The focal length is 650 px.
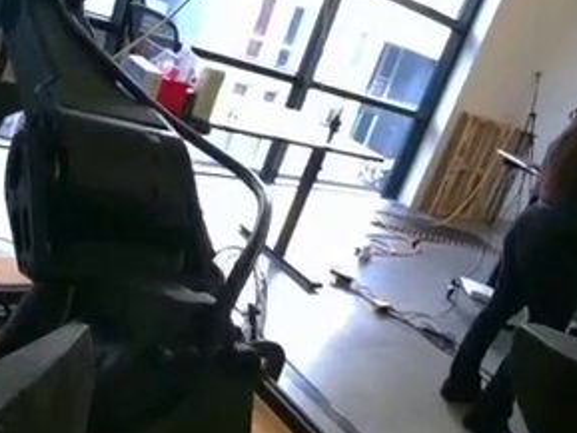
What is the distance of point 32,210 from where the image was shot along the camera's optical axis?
9.92 inches

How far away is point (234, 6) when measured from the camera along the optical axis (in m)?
4.470

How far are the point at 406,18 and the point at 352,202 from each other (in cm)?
154.2

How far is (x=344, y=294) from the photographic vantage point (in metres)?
3.623

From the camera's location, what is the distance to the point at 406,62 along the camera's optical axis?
5.518m

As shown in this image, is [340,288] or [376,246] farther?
[376,246]

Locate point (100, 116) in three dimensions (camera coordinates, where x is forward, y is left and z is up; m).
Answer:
(0.276, 0.081, 0.043)

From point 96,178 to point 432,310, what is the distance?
148.65 inches

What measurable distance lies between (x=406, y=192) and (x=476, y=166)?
68.6 centimetres

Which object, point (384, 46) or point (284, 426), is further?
point (384, 46)

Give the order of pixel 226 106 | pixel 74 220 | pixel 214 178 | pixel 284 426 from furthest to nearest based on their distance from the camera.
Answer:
1. pixel 214 178
2. pixel 226 106
3. pixel 284 426
4. pixel 74 220

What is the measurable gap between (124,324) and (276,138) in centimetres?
268.5

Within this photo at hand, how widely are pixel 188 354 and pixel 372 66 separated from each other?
5.336 metres

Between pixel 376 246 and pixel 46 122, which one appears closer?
pixel 46 122

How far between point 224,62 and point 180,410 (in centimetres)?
456.3

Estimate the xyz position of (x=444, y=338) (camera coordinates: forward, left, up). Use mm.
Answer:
(3562, -843, -665)

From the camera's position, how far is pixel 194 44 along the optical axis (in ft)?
14.439

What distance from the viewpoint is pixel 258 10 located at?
4.599 m

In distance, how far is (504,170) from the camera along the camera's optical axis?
6.183 m

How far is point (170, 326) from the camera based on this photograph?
21.5cm

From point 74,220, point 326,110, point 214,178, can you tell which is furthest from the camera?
point 326,110

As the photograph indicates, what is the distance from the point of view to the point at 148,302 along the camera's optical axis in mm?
223

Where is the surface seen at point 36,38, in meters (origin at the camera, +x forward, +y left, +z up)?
(0.353, 0.140, 0.098)
